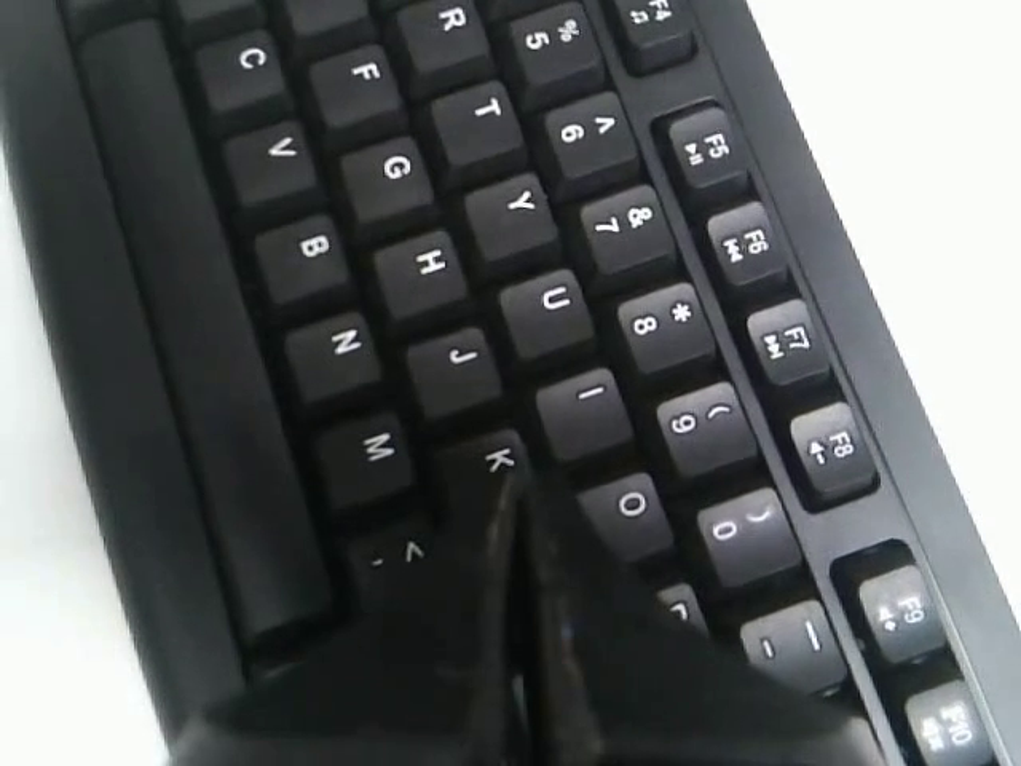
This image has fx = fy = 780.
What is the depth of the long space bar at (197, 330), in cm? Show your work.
Real size ≈ 1.7 cm
Edge pixels: (157, 342), (248, 316)
Size in pixels = sqrt((248 - 157)^2 + (342 - 316)^2) = 95 px
Distance from the camera = focal length * real size / size in pixels = 780 * 1.7 / 95 = 14.0 cm
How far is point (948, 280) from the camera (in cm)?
16.2
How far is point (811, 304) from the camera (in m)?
0.142
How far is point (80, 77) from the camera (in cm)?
15.1
